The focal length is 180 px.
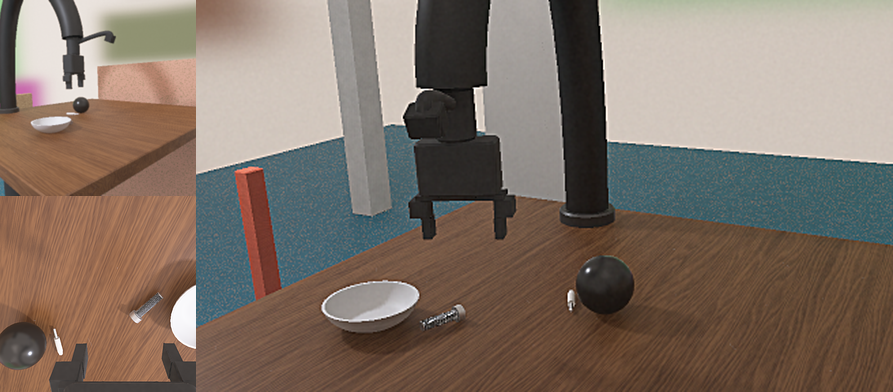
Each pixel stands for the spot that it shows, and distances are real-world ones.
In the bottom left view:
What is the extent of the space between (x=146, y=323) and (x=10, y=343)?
0.624 feet

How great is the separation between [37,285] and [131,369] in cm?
21.1

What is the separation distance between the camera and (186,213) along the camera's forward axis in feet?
0.698

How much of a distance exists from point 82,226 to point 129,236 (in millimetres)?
59

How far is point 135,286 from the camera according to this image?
256 mm

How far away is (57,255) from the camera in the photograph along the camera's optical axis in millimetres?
248

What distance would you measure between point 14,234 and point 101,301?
0.145 metres

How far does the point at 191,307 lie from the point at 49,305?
20.7 centimetres

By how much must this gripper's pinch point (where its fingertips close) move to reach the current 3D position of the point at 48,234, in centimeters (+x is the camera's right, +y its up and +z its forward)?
(-8.7, 12.8, 7.3)

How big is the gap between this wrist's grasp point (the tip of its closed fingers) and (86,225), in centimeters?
15.6

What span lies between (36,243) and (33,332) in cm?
11.9

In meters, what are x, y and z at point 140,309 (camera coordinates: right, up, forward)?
(0.061, -0.021, 0.257)

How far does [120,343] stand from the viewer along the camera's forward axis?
0.975 feet

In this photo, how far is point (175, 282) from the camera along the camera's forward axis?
24.8 cm

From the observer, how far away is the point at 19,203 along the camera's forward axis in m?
0.227

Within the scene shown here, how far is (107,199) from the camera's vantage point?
0.216 meters

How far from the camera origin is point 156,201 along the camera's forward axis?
0.211 metres

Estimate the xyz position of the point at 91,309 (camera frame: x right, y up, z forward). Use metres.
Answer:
(-0.009, -0.023, 0.276)

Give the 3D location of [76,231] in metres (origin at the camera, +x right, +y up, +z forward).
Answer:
(-0.027, 0.079, 0.233)

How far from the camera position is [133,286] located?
256 millimetres
